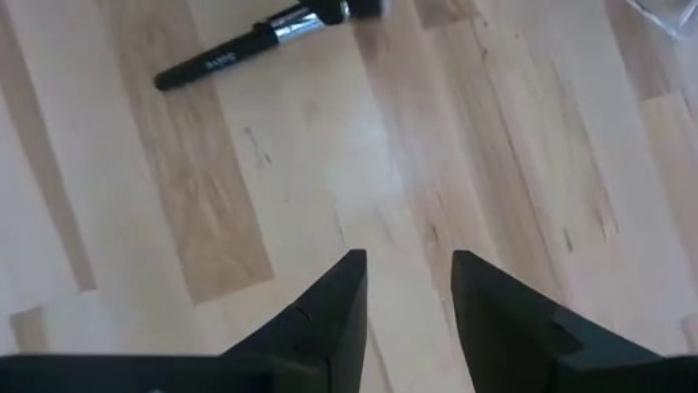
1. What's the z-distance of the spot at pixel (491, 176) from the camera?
About 0.267 m
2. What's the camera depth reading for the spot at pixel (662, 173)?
About 0.284 m
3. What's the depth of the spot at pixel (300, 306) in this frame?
About 0.075 m
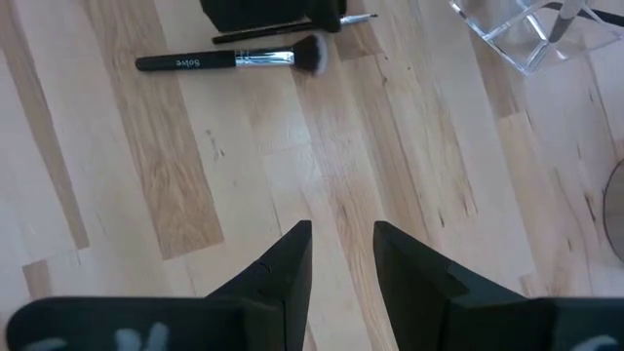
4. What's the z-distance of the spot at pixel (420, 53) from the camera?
About 0.282 m
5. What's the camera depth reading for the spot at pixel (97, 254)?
About 0.223 m
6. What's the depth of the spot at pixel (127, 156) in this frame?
About 0.230 m
